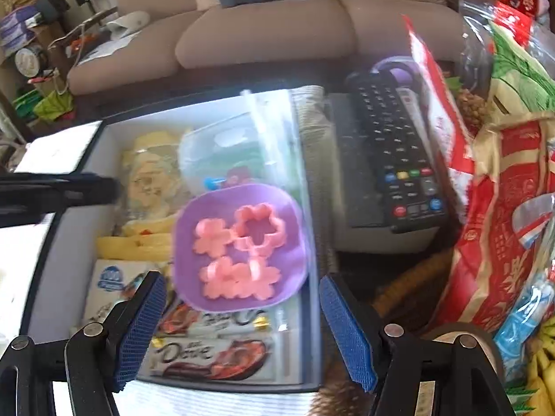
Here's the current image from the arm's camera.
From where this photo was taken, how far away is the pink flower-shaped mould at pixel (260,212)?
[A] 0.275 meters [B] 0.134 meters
[A] 0.275 meters
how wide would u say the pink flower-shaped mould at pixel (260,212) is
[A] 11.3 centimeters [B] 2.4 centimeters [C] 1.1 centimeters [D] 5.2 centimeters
[D] 5.2 centimeters
